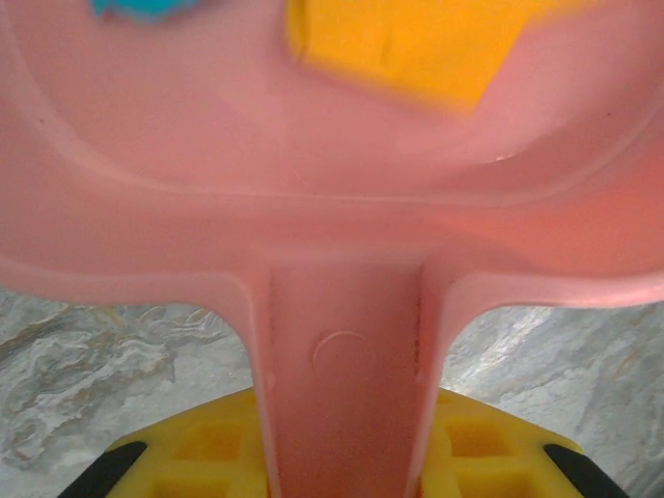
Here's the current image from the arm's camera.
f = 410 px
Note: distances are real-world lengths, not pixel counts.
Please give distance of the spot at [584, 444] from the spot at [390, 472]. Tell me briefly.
Around 0.284 m.
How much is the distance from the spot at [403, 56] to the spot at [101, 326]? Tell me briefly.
Somewhere around 0.237 m.
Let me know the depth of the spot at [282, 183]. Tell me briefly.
It's 0.080 m away.
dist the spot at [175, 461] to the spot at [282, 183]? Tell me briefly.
0.050 m or so.
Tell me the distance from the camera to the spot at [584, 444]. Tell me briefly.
About 0.273 m from the camera.
